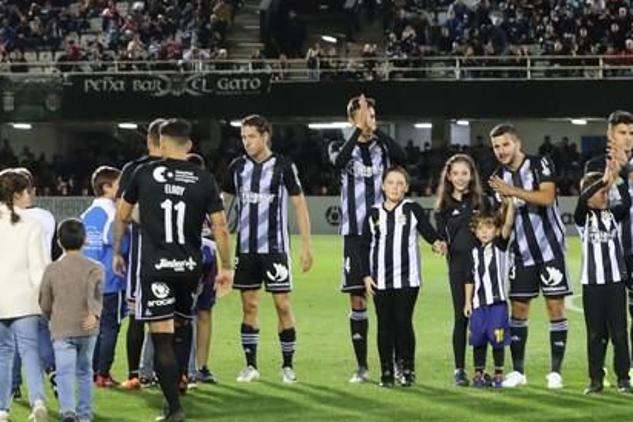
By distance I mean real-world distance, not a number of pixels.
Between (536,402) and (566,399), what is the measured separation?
0.29 meters

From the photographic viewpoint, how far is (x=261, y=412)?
11207 mm

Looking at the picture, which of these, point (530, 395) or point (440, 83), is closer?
point (530, 395)

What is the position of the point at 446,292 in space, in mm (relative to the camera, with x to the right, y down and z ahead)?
(1859, 1167, 22328)

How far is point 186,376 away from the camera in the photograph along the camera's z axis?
12.2 m

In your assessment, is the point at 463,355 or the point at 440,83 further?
the point at 440,83

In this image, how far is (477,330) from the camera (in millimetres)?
12276

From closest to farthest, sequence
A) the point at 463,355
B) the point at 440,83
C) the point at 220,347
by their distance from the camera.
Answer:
the point at 463,355, the point at 220,347, the point at 440,83

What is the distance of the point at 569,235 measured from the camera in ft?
126

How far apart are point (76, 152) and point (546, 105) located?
1414cm

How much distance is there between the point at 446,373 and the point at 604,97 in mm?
29245

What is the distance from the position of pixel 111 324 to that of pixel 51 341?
5.37 ft

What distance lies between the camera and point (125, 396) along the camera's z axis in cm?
1214

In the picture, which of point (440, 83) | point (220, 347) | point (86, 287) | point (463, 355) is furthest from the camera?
point (440, 83)

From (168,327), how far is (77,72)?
35.9m

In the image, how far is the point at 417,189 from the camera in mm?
41079

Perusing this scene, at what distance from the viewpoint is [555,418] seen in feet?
34.9

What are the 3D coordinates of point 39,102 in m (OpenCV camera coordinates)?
(-8.04, -3.17, 45.93)

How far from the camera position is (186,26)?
48036mm

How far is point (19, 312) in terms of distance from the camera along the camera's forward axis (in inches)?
411

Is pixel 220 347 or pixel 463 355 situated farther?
pixel 220 347

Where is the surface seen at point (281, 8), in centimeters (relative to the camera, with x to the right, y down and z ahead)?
(-105, -618, 4778)

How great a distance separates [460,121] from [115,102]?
394 inches
